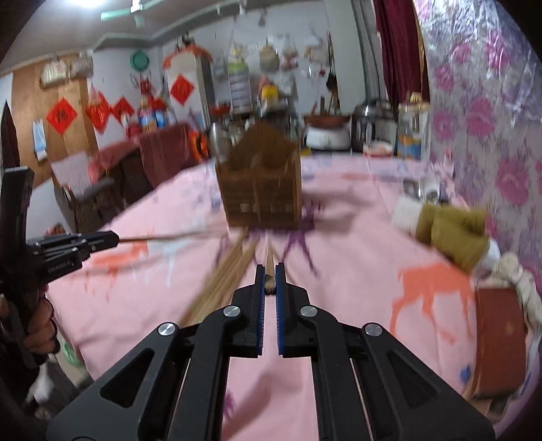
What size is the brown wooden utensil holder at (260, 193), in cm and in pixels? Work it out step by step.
True size ≈ 20.2 cm
Edge pixels: (256, 121), (259, 228)
Apparent size = √((259 − 256)² + (228 − 121)²) = 107 px
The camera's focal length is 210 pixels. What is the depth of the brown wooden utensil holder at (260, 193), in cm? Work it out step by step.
Depth = focal length × true size ÷ apparent size = 210 × 20.2 ÷ 107 = 39.6 cm
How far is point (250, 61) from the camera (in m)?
2.073
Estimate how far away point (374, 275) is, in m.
0.256
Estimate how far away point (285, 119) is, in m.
0.396
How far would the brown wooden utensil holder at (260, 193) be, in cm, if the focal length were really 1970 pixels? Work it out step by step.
Depth = focal length × true size ÷ apparent size = 1970 × 20.2 ÷ 107 = 371.9 cm
